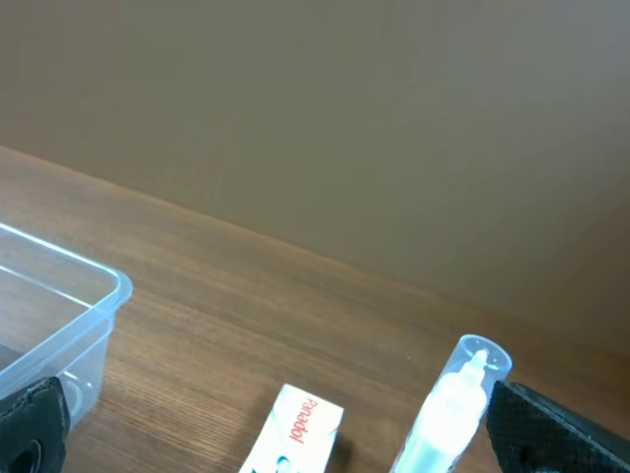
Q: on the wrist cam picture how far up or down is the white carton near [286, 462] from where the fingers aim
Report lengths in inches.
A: 6.8 inches down
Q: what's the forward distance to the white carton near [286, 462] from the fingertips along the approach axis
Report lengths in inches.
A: 4.8 inches
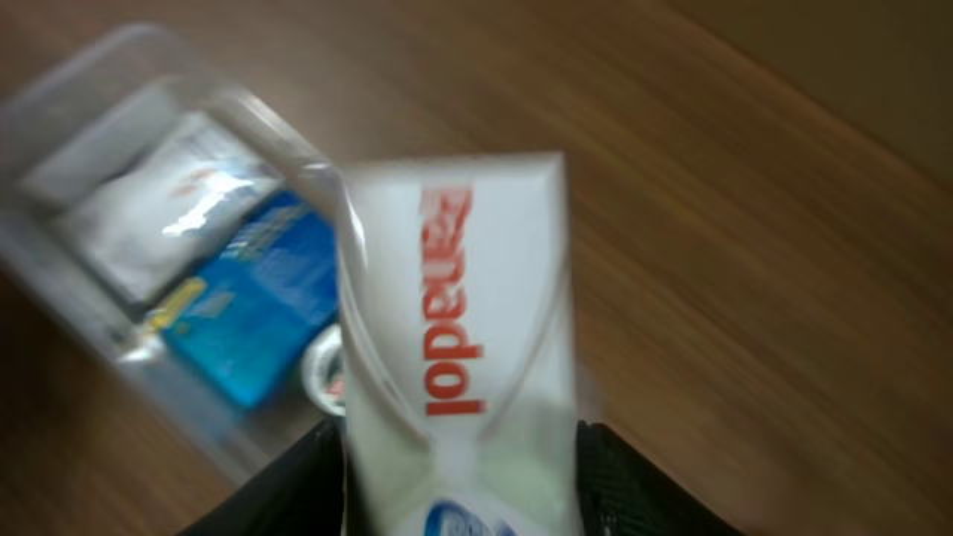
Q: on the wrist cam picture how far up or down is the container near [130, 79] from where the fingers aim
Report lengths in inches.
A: 2.1 inches up
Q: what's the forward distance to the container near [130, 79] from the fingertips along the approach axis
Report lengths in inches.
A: 8.9 inches
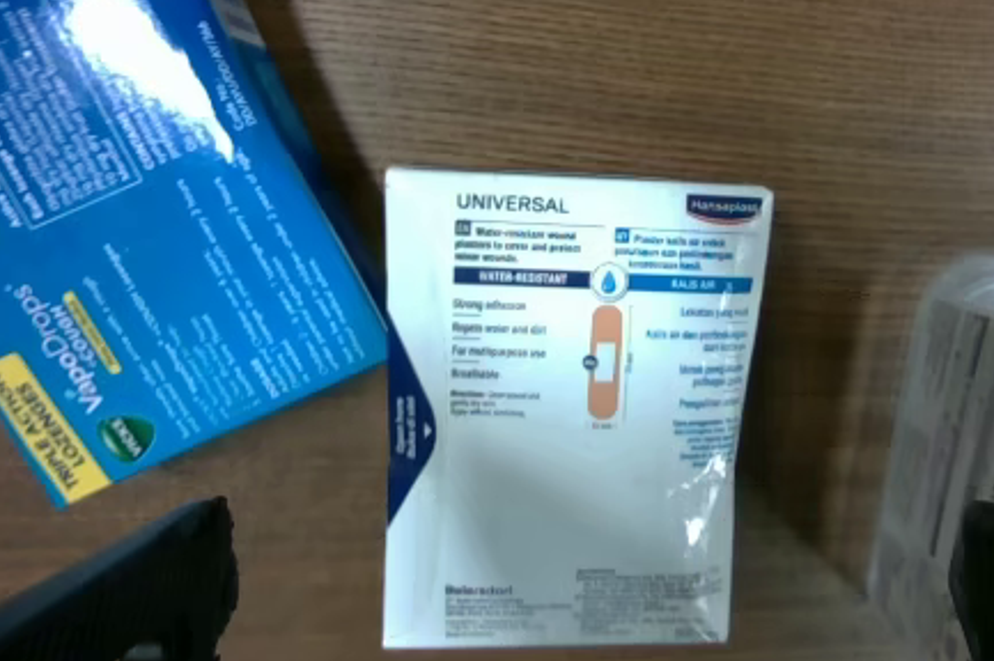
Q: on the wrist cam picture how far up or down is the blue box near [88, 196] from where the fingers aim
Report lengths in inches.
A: 0.8 inches up
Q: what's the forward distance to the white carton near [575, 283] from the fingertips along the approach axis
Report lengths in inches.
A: 2.6 inches
